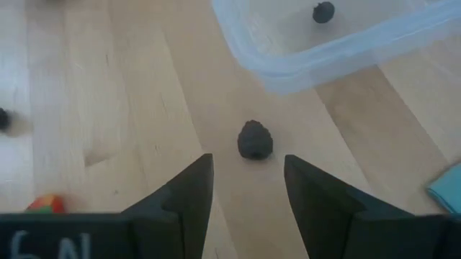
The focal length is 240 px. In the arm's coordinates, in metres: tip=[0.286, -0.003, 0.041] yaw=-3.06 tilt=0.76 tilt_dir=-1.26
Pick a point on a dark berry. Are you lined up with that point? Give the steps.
Dark berry: at (256, 140)
Spot straight below the gripper: (261, 182)
Gap right in the image ≈ -0.001 m
Gap up in the image ≈ 0.025 m
Image right, in the arm's axes = (cos(yaw), sin(yaw)) = (cos(-3.06), sin(-3.06)) = (-0.997, -0.082)
Image up, in the arm's axes = (-sin(yaw), cos(yaw)) = (0.082, -0.997)
Move = gap right × image right + gap up × image up = -0.001 × (-0.997, -0.082) + 0.025 × (0.082, -0.997) = (0.003, -0.025) m
Goal = tip + move = (0.286, -0.003) + (0.003, -0.025) = (0.289, -0.028) m
Length of the move = √(0.003² + (-0.025)²) = 0.025 m
Lined up (within 0.02 m)? 0.025 ≥ 0.02, so no
